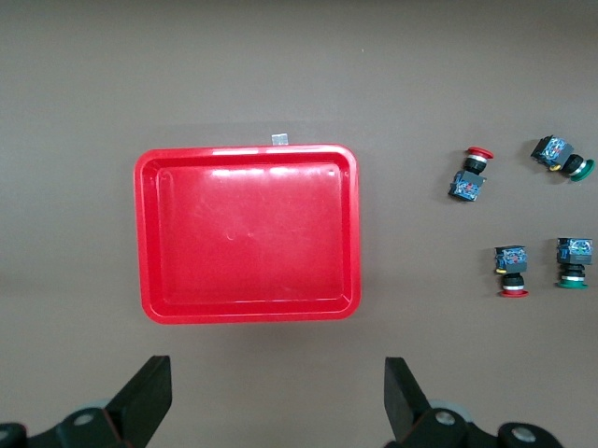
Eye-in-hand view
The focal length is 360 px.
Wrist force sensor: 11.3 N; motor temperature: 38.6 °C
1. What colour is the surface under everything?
Grey
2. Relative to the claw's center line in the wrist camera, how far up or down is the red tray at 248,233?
Up 1.8 cm
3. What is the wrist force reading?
11.3 N
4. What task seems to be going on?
Probably sorting small items into a tray
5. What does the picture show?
A red tray and four small blue-and-black objects with red or green ends lie on a grey surface, with two black gripper parts at the bottom edge.
